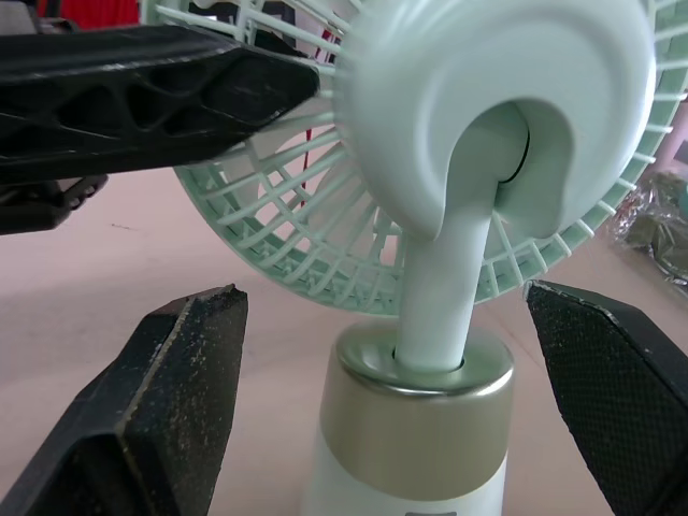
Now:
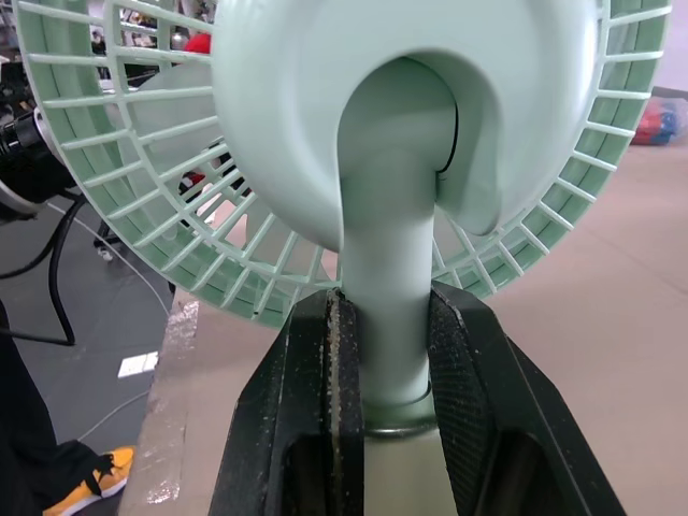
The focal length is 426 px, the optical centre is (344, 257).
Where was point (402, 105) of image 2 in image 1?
moved
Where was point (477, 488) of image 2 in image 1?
on the gripper
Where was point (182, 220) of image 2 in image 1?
moved
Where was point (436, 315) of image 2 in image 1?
on the gripper
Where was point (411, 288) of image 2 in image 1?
moved
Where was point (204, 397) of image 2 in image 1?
out of view
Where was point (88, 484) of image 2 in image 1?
out of view
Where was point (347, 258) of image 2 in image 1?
moved
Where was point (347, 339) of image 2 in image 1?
on the gripper
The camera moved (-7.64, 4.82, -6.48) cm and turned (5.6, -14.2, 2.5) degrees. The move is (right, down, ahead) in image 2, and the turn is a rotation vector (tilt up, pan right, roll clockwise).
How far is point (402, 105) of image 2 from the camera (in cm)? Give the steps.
In image 1: it moved, so can't triangulate
Estimated depth ≈ 6.5 cm
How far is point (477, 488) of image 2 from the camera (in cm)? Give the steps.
In image 1: it moves with the camera, so can't triangulate
Estimated depth ≈ 6.2 cm
